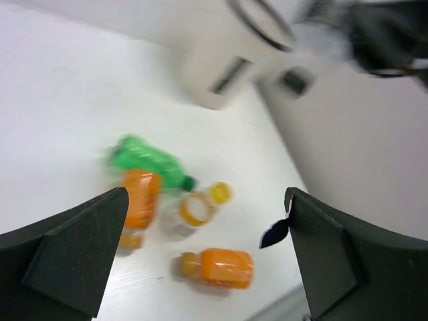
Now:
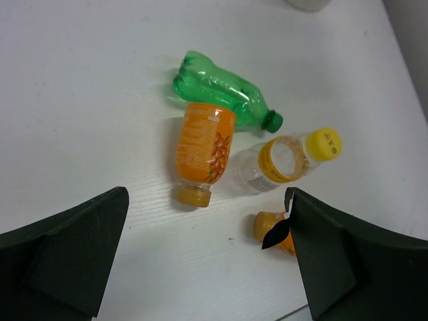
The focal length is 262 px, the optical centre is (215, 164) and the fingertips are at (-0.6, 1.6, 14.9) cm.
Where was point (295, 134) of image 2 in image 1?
[203, 189]
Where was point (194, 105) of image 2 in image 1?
[129, 171]
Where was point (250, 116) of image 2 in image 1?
[172, 180]
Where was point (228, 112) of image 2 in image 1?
[156, 175]
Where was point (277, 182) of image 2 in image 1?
[195, 225]
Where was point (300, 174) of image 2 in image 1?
[210, 217]
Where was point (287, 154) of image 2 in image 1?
[199, 203]
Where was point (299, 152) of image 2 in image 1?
[206, 201]
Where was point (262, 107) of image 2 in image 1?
[179, 174]
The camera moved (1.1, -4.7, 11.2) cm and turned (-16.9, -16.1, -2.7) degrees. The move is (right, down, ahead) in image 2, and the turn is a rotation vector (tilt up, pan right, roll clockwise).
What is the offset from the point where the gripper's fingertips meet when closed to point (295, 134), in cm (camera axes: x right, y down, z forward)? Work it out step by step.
Same point in image 1: (203, 189)
Lens distortion: small
Without the rotation = (203, 189) rotated by (16.9, 16.1, 2.7) degrees = (279, 111)
Disparity in y = 111 − 134 = -23 px
Pixels from centre = 111 − 164 = -53 px
Depth = (focal length × move down − pixels from centre × move ahead) / disparity = (262 × (-4.7) − (-53) × 11.2) / (-23) = (-1231.4 − (-593.6)) / (-23) = -637.8 / (-23) = 27.7 cm
Right of the camera = (x − centre x) × depth / focal length = (295 − 215) × 27.7 / 262 = 8.5 cm
Down from the camera = (y − centre y) × depth / focal length = (134 − 164) × 27.7 / 262 = -3.2 cm
From the fingertips = (right, down, depth) − fingertips = (8.5, -3.2, 27.7) − (-0.6, 1.6, 14.9) = (9.1, -4.8, 12.8) cm
If I closed now, would that point be between the fingertips? no
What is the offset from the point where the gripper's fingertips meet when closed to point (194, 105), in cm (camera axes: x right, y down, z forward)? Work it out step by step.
Same point in image 1: (129, 171)
Lens distortion: small
Without the rotation = (129, 171) rotated by (16.9, 16.1, 2.7) degrees = (206, 91)
Disparity in y = 91 − 105 = -14 px
Pixels from centre = 91 − 164 = -73 px
Depth = (focal length × move down − pixels from centre × move ahead) / disparity = (262 × (-4.7) − (-73) × 11.2) / (-14) = (-1231.4 − (-817.6)) / (-14) = -413.8 / (-14) = 29.6 cm
Right of the camera = (x − centre x) × depth / focal length = (194 − 215) × 29.6 / 262 = -2.4 cm
Down from the camera = (y − centre y) × depth / focal length = (105 − 164) × 29.6 / 262 = -6.7 cm
From the fingertips = (right, down, depth) − fingertips = (-2.4, -6.7, 29.6) − (-0.6, 1.6, 14.9) = (-1.8, -8.3, 14.7) cm
If I closed now, would that point be between the fingertips? no
